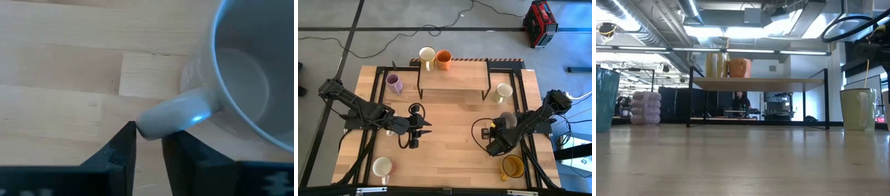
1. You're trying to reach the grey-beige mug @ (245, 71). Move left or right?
Right
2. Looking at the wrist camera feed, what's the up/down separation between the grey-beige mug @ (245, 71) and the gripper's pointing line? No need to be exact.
Up: 0.02 metres
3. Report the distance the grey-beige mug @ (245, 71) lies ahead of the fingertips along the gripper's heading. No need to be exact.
Approximately 0.08 metres
